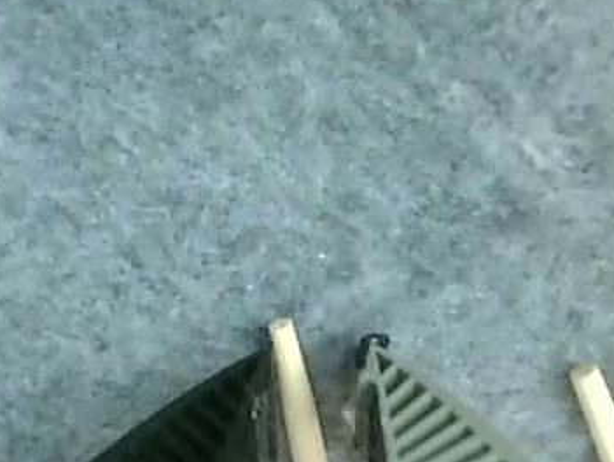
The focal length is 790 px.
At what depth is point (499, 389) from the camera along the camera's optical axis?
12.9 centimetres

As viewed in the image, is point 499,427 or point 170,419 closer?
point 170,419

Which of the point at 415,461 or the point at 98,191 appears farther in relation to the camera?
the point at 98,191

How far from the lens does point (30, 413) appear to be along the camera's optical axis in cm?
13.0

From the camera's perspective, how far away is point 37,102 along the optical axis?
0.115 m

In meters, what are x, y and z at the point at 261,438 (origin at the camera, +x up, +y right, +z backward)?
(-0.032, -0.007, -0.121)

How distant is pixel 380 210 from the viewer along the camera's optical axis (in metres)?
0.119

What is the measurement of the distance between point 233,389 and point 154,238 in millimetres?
26

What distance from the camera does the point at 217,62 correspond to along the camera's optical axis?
0.370ft

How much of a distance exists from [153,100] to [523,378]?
0.239ft

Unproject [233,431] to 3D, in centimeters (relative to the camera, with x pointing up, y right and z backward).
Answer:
(-2.8, -1.0, -10.9)

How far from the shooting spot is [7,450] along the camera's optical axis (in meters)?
0.132

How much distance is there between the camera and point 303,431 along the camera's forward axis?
0.419 ft

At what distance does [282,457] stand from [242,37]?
0.069m

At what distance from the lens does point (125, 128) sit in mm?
116

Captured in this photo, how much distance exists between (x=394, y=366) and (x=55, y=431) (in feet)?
0.193

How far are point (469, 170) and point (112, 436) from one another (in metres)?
0.073

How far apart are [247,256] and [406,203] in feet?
0.084

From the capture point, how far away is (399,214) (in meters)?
0.120

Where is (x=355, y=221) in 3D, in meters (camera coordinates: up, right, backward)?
(0.001, 0.007, -0.120)
